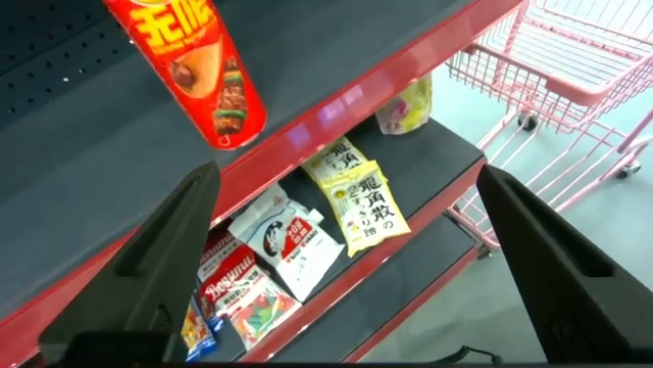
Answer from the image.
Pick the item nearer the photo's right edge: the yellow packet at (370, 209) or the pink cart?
The pink cart
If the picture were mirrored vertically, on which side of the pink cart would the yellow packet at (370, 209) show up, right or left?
Left
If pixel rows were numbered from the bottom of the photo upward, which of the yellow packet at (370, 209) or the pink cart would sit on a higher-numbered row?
The pink cart
